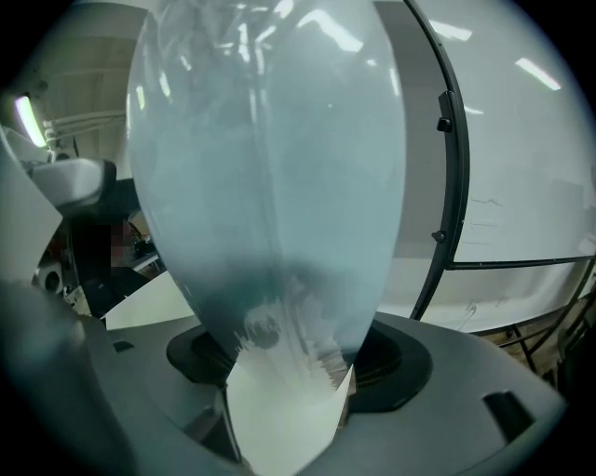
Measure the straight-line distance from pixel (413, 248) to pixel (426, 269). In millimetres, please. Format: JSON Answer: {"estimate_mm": 131}
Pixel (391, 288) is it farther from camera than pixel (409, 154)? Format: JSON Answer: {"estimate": true}
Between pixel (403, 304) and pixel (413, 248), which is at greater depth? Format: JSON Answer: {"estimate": "pixel (403, 304)"}
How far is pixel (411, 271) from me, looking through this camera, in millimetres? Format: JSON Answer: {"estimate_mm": 523}
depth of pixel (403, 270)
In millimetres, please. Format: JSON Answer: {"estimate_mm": 535}
